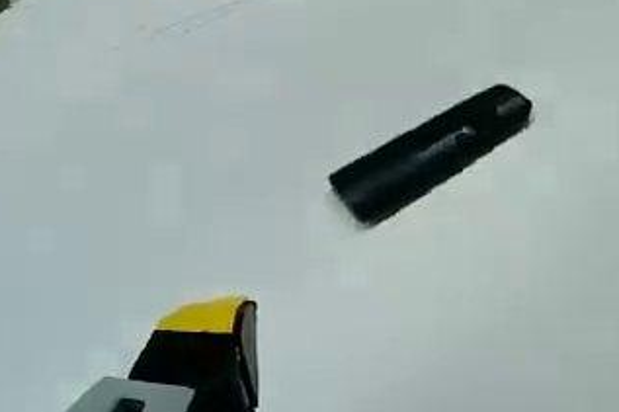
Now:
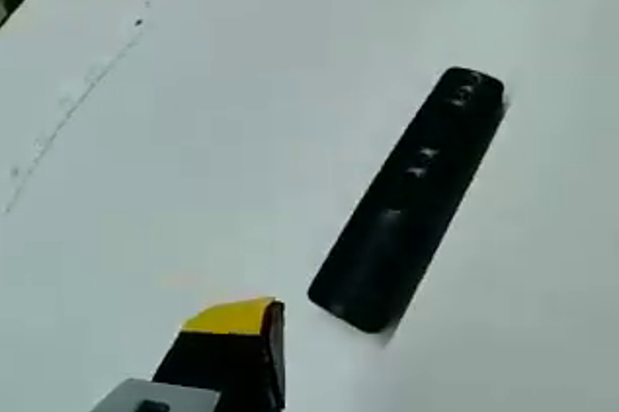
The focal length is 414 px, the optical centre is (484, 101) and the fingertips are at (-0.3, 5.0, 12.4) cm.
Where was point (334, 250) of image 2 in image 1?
[362, 160]
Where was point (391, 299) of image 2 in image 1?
[382, 208]
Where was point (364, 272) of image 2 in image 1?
[374, 182]
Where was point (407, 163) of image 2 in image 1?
[440, 128]
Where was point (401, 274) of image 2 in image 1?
[396, 197]
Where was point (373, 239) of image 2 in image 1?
[394, 166]
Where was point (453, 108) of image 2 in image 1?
[490, 109]
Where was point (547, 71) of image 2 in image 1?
[579, 109]
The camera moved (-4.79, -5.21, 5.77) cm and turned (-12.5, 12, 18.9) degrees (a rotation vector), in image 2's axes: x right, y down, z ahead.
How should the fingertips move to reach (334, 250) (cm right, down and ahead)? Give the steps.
In image 1: (362, 160)
Lens distortion: too large to triangulate
Depth by eye ≈ 17.7 cm
Right of the camera ≈ -7.0 cm
Down from the camera ≈ 7.0 cm
Offset = (right, down, depth) − fingertips = (-7.0, 7.0, 17.7) − (-0.3, 5.0, 12.4) = (-6.7, 2.0, 5.3) cm
Between the fingers? no
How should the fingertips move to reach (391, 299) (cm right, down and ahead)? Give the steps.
In image 1: (382, 208)
Lens distortion: too large to triangulate
Depth by eye ≈ 16.5 cm
Right of the camera ≈ -4.1 cm
Down from the camera ≈ 8.8 cm
Offset = (right, down, depth) − fingertips = (-4.1, 8.8, 16.5) − (-0.3, 5.0, 12.4) = (-3.8, 3.8, 4.1) cm
Between the fingers? no
